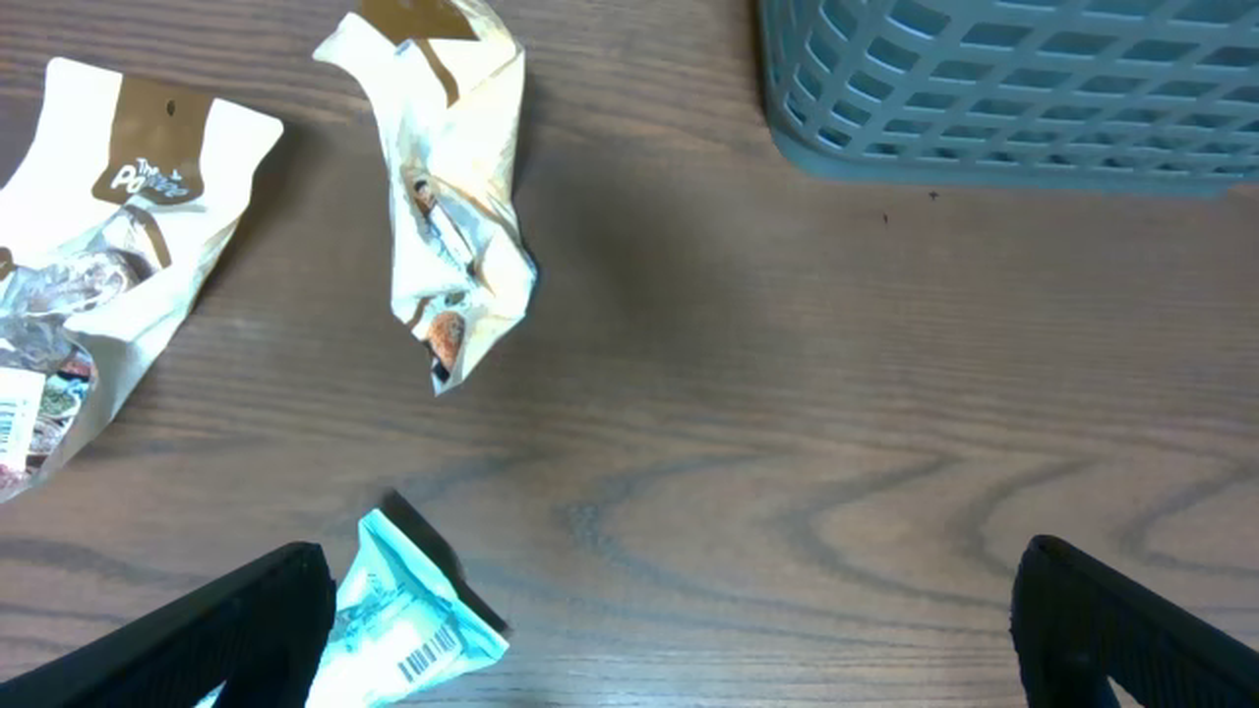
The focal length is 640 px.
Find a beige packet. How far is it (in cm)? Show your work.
Location: (75, 227)
Edges: (17, 491), (169, 86)
Size in the image = √((169 - 17)² + (491 - 86)²) = 433 px
Real size ≈ 20.1 cm
Distance = focal length × real size / size in the image = 640 × 20.1 / 433 = 29.7 cm
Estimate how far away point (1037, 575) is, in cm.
8.9
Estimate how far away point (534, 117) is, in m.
0.373
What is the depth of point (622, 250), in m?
0.357
